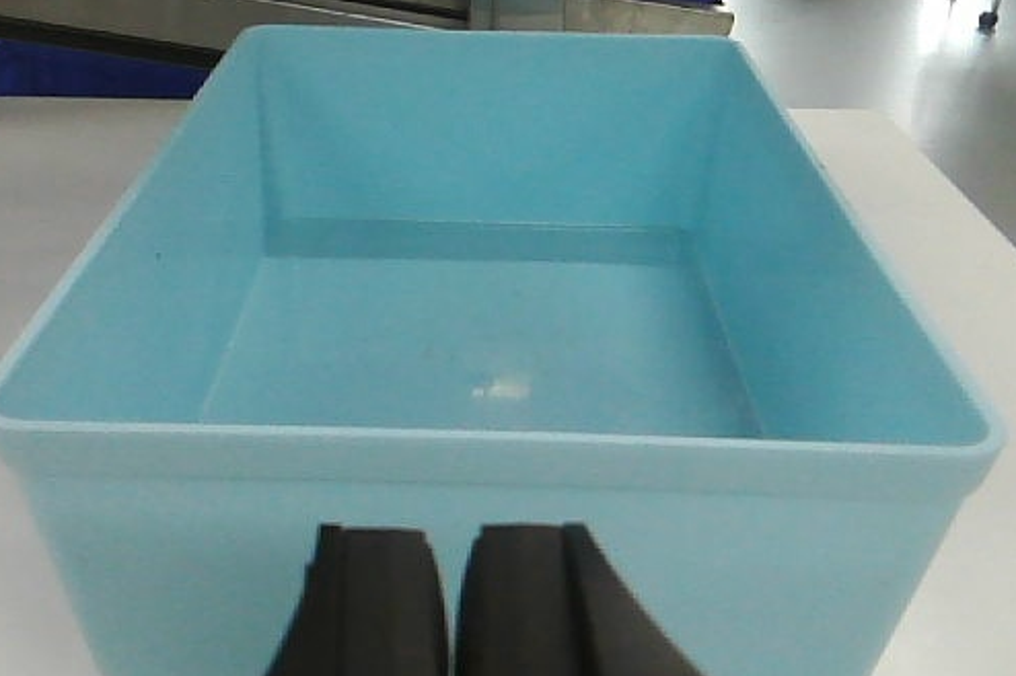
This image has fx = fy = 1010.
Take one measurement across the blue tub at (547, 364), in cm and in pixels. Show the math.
True size ≈ 24.2 cm
Edge pixels: (10, 349), (956, 377)
Size in pixels = √((956 − 10)² + (377 − 349)²) = 946 px
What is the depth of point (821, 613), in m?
0.28
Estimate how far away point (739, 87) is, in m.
0.46
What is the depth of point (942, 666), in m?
0.32
